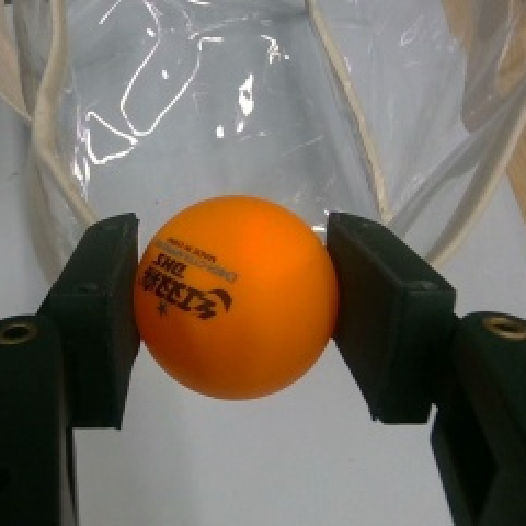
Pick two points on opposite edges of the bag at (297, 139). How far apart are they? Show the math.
True size: about 14.1 cm
Edges: (31, 139), (516, 139)
Size in the image = 516 - 31 = 485 px
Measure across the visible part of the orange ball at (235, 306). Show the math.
True size: about 4.1 cm
Edges: (235, 196), (235, 397)
Size in the image = 397 - 196 = 201 px
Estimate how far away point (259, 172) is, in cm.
35.7
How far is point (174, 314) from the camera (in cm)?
9.1
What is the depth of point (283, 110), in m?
0.37
